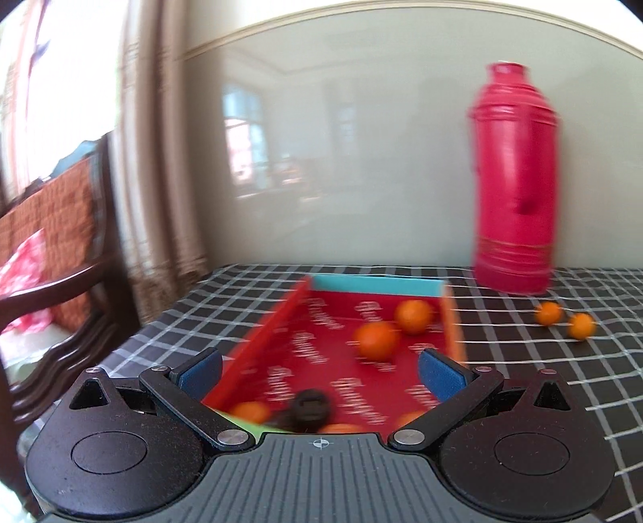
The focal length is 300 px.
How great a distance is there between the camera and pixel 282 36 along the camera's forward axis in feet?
1.550

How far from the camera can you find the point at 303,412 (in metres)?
0.203

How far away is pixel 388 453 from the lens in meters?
0.056

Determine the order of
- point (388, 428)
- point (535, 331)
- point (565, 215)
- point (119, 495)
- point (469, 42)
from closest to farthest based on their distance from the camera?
point (119, 495) → point (388, 428) → point (535, 331) → point (469, 42) → point (565, 215)

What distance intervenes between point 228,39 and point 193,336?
63.3 cm

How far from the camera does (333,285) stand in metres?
0.363

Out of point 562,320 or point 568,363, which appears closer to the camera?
point 568,363

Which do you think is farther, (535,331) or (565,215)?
(565,215)

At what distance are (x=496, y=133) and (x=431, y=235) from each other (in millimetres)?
240

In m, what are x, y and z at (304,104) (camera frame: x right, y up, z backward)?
(-0.033, 0.337, -0.518)

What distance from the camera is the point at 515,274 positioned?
1.236ft

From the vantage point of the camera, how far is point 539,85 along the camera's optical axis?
1.197 ft

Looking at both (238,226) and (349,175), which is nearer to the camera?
(349,175)

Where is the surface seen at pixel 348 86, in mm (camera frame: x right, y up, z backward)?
(52, 360, -483)

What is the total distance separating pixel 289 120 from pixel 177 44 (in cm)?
33.2

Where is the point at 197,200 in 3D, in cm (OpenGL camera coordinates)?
(-29.1, 18.2, -65.0)

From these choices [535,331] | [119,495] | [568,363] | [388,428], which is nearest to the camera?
[119,495]

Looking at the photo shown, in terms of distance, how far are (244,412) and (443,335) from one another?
0.227 meters

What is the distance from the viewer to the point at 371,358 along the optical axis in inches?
10.96

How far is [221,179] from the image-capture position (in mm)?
617

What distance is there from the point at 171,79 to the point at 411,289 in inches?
24.12

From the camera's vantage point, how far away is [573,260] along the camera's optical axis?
17.80 inches

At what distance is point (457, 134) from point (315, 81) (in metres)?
0.288
